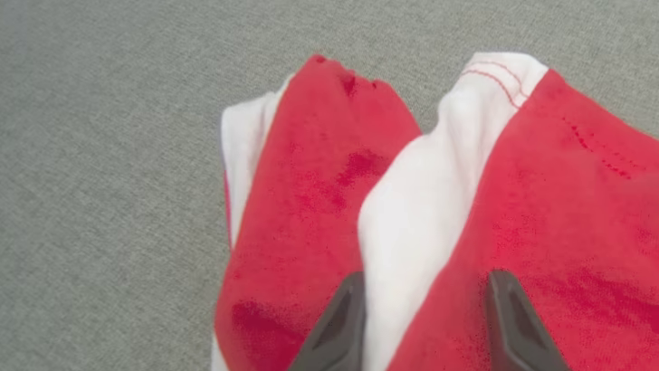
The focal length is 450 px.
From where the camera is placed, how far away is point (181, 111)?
0.208 metres

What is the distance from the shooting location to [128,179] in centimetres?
19.1

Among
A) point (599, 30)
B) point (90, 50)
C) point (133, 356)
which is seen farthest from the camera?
point (90, 50)

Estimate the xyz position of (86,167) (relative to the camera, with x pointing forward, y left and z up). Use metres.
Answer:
(0.199, 0.094, 0.006)

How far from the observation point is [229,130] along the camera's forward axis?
0.513ft

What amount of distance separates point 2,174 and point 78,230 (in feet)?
0.169

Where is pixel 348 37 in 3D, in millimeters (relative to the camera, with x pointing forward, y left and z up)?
(222, -10, 68)

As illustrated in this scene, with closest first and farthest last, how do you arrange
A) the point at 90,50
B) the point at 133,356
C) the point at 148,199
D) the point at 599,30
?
the point at 133,356, the point at 148,199, the point at 599,30, the point at 90,50

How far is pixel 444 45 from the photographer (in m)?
0.209

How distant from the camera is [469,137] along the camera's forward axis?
5.50 inches

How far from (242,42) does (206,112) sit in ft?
0.150

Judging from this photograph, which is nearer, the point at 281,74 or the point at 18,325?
the point at 18,325

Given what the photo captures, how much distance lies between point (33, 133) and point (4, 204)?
3.5cm

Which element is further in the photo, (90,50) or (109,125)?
(90,50)

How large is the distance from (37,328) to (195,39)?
14.2cm

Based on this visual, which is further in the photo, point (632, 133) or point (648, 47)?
point (648, 47)

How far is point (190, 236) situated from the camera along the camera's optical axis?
0.169 metres

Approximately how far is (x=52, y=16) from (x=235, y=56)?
11.5cm

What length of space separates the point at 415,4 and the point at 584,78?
93 millimetres

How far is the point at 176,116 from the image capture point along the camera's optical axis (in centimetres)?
20.7

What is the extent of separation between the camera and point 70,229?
183 millimetres

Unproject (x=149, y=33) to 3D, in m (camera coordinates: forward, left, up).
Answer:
(0.246, 0.084, 0.072)

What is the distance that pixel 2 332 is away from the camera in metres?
0.167
